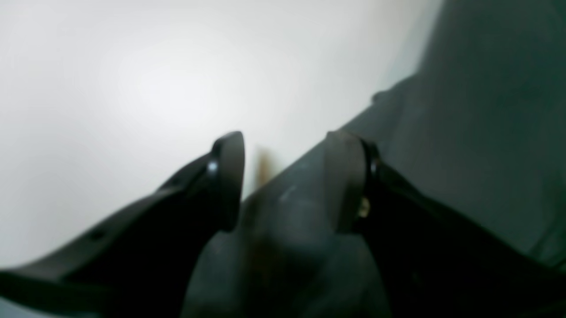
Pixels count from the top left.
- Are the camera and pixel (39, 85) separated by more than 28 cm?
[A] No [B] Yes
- [A]
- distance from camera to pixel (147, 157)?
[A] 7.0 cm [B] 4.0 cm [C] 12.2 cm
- [C]
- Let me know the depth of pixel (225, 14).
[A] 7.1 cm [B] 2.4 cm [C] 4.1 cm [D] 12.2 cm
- [D]
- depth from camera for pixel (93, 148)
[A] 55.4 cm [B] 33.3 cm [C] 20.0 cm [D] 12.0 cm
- [D]
